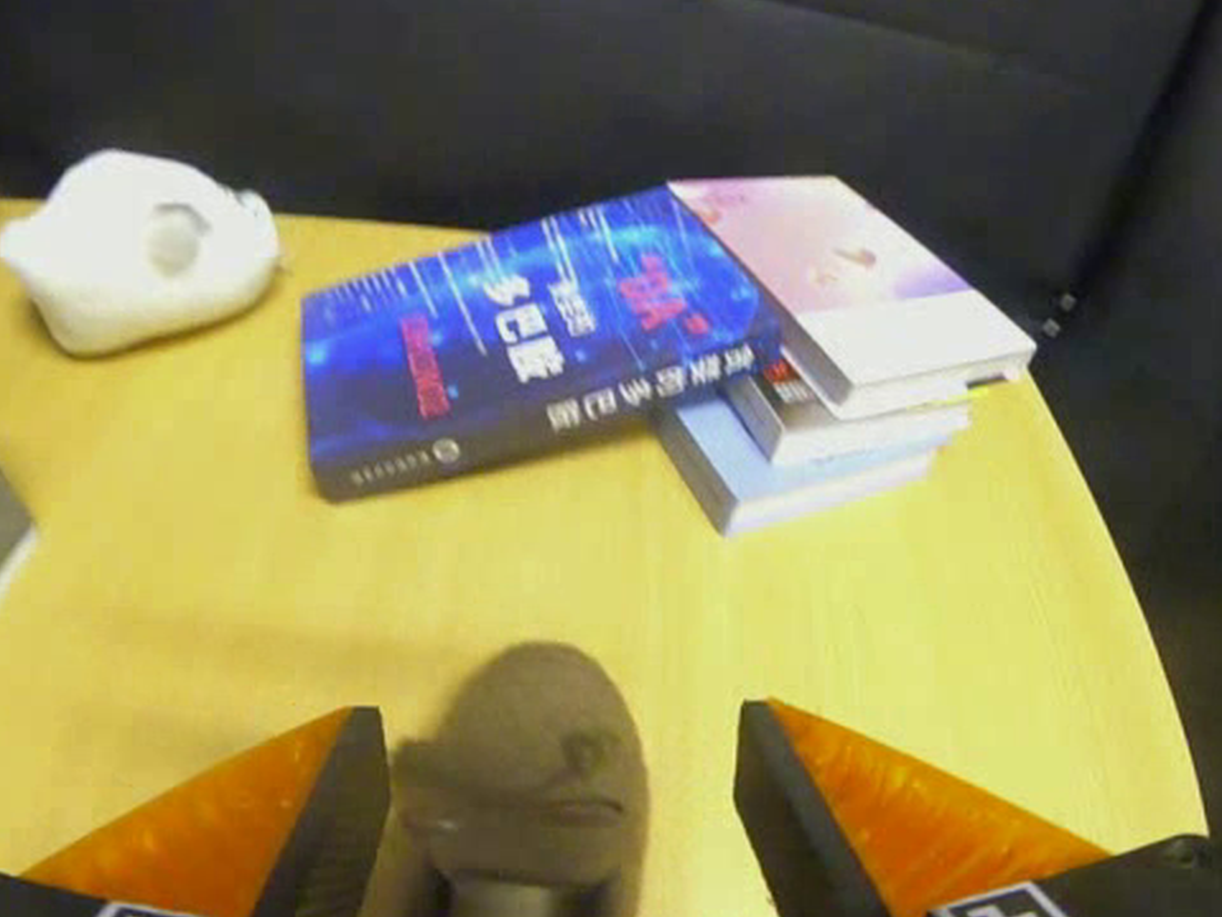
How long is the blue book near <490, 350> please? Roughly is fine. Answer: 26 centimetres
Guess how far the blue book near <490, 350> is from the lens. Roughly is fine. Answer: 46 centimetres
